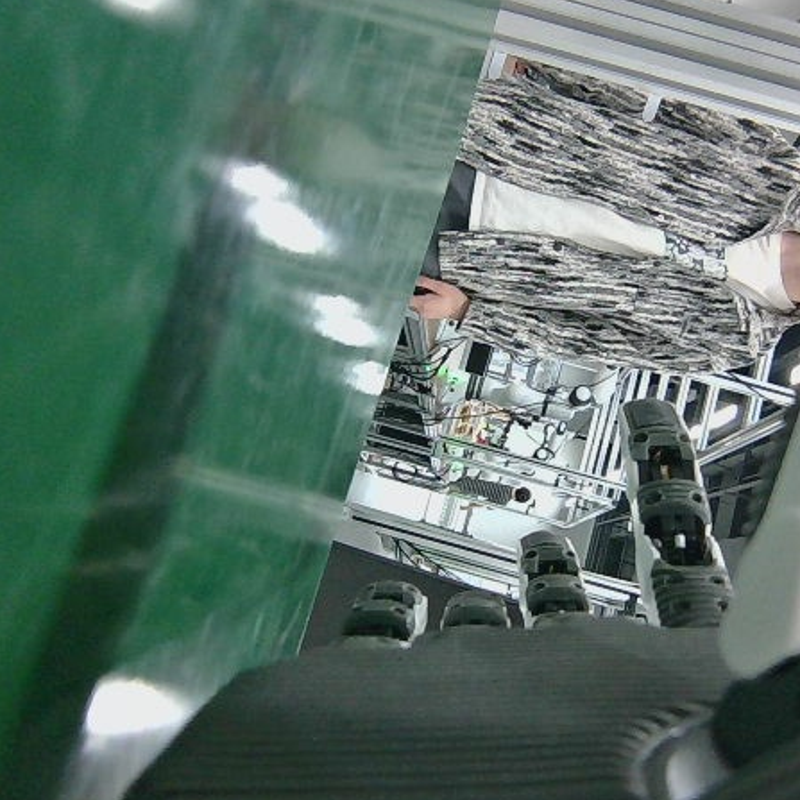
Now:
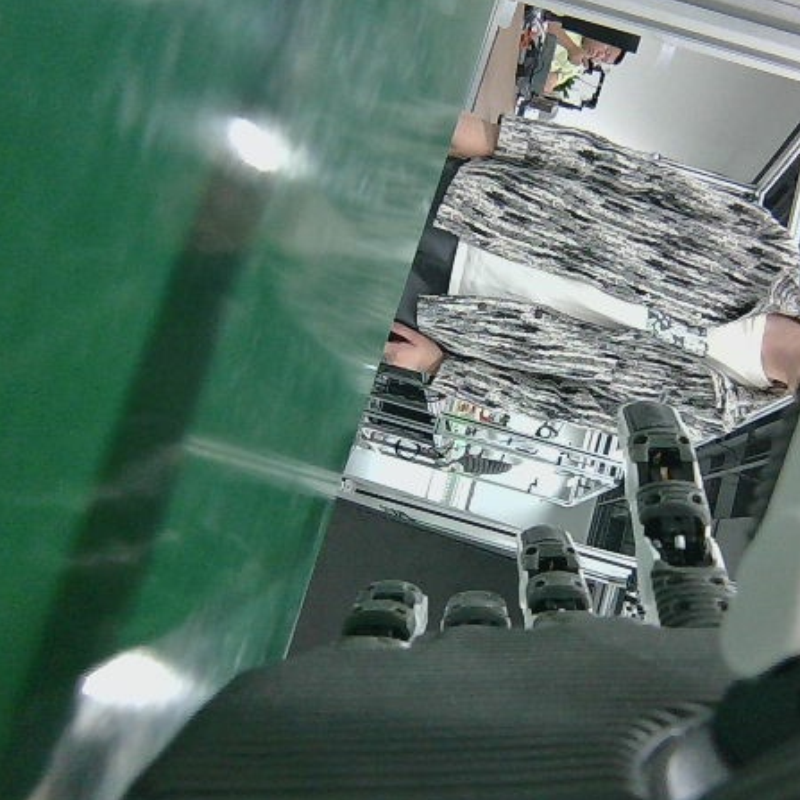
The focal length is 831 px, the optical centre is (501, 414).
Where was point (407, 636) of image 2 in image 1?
on the gripper
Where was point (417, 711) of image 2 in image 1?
on the gripper
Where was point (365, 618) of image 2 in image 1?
on the gripper
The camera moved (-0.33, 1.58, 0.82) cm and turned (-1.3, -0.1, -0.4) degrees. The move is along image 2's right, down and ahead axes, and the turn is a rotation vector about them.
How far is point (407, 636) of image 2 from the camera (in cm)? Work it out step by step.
In image 1: it moves with the camera, so can't triangulate
Estimated depth ≈ 19.6 cm
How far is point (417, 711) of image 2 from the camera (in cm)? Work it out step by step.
In image 1: it moves with the camera, so can't triangulate
Estimated depth ≈ 7.9 cm
